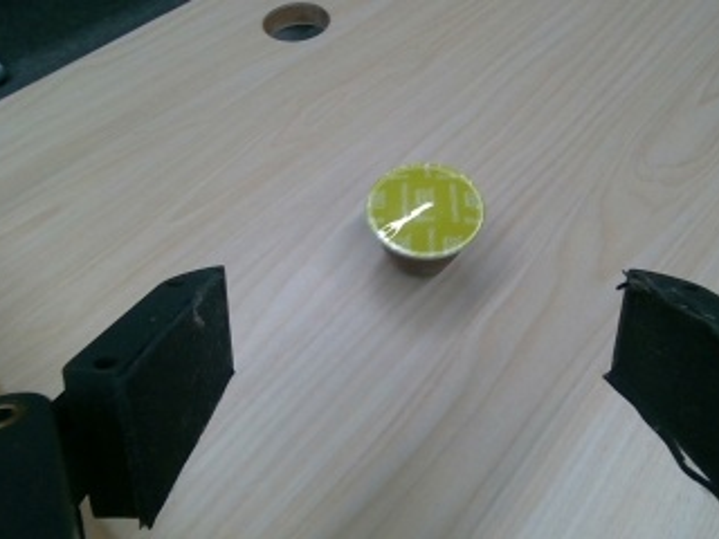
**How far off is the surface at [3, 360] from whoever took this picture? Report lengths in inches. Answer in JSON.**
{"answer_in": 9.1}

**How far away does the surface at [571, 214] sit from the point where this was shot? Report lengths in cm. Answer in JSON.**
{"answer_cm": 25.6}

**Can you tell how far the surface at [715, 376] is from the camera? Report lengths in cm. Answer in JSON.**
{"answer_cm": 7.1}

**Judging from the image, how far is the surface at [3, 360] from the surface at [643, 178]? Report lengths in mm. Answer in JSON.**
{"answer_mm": 339}

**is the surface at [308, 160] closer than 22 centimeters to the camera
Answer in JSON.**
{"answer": false}

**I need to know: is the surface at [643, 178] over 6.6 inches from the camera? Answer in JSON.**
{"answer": true}

